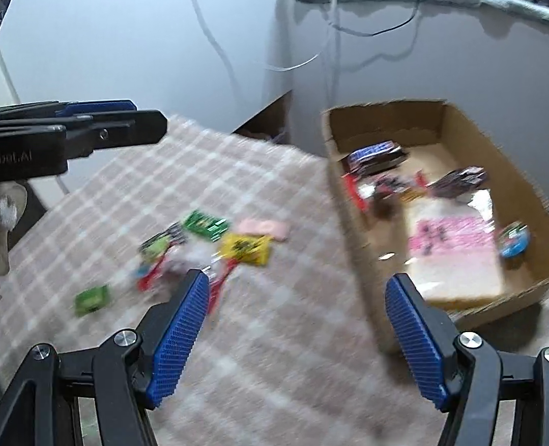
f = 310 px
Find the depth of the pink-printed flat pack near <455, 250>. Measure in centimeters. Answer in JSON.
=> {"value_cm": 21}
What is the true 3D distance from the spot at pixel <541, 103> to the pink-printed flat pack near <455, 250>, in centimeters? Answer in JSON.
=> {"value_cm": 52}
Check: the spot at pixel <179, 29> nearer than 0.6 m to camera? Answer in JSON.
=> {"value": true}
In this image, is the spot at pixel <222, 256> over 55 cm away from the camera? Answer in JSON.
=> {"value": false}
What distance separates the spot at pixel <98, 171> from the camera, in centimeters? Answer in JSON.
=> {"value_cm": 42}
